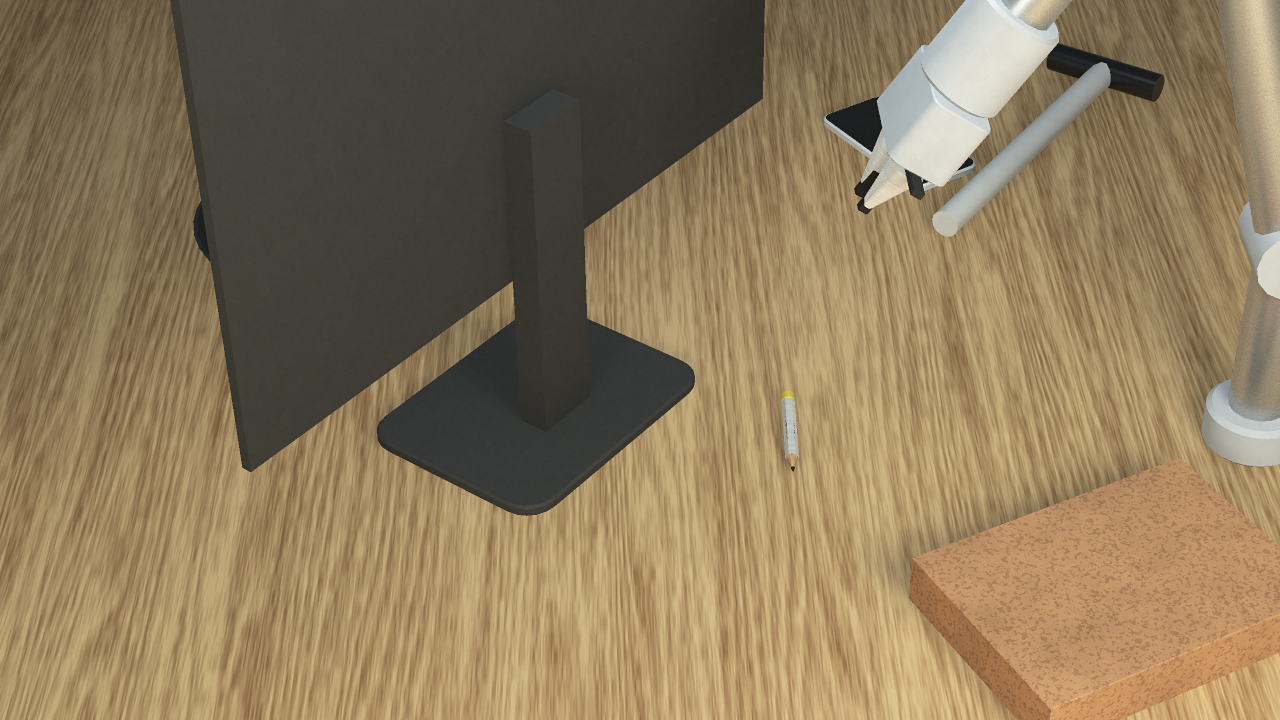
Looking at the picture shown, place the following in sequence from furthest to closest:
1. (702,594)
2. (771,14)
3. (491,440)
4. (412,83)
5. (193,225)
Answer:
(771,14) > (193,225) > (491,440) > (702,594) > (412,83)

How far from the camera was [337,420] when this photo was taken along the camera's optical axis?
5.933 feet

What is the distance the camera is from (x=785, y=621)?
5.316 feet

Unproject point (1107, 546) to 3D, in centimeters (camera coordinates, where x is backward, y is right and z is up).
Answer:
(-161.8, 32.8, -13.1)

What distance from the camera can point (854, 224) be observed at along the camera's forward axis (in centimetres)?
201.7

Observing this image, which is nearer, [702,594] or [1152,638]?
[1152,638]

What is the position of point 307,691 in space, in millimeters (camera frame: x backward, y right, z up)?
(-1572, -227, -226)

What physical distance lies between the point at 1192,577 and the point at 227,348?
67.5cm

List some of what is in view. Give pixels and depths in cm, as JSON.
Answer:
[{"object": "monitor", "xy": [443, 205], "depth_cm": 160.7}, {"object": "hammer", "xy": [1047, 126], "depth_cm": 209.8}]

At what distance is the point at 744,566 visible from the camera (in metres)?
1.666

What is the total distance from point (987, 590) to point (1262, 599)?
7.34 inches

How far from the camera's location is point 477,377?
1.833 metres

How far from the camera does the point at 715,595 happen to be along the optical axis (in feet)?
5.389

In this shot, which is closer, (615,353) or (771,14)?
(615,353)

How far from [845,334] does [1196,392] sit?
28.4 cm

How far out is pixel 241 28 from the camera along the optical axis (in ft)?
4.516

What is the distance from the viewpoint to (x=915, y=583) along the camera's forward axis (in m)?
1.619

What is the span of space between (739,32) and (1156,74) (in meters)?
0.514
